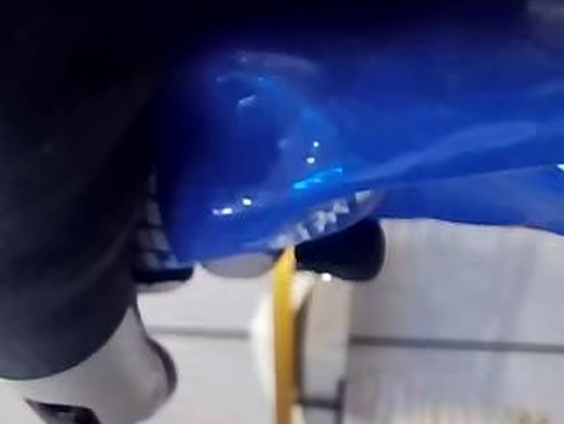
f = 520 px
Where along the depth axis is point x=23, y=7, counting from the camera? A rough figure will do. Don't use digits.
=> two inches
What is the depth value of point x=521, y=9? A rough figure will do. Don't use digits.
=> three inches
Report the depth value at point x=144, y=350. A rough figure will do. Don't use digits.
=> four inches
